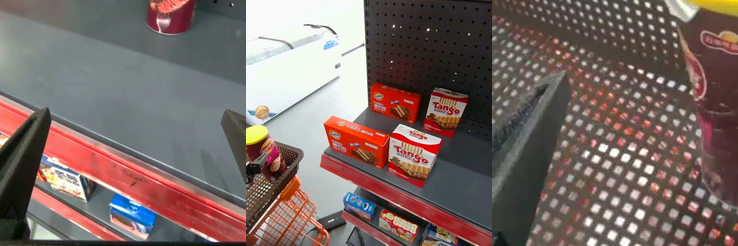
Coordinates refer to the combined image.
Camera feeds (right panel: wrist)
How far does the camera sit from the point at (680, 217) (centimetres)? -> 28
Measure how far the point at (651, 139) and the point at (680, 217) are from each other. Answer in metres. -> 0.07
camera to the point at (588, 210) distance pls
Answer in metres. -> 0.30
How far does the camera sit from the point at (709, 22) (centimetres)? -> 10
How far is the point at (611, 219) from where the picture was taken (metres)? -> 0.29
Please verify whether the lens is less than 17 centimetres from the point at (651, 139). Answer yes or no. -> no
